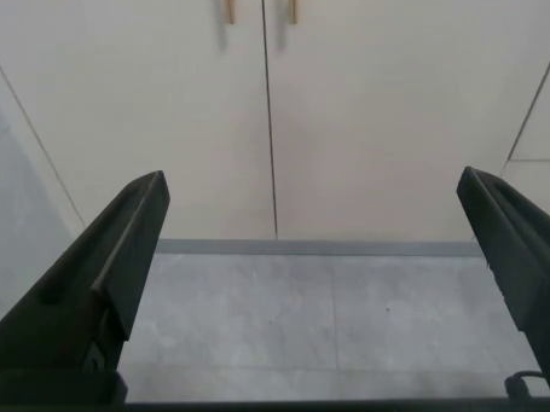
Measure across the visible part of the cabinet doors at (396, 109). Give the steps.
Real size ≈ 39.4 cm
Edges: (273, 109), (526, 109)
Apparent size = 526 − 273 = 253 px
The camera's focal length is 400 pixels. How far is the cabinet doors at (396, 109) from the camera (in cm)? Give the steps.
Distance from the camera = focal length × real size / apparent size = 400 × 39.4 / 253 = 62.3 cm
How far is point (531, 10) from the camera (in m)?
0.514
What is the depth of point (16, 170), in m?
0.681
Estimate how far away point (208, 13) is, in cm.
53.3
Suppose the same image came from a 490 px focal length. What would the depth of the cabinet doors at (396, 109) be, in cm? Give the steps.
Distance from the camera = focal length × real size / apparent size = 490 × 39.4 / 253 = 76.3 cm
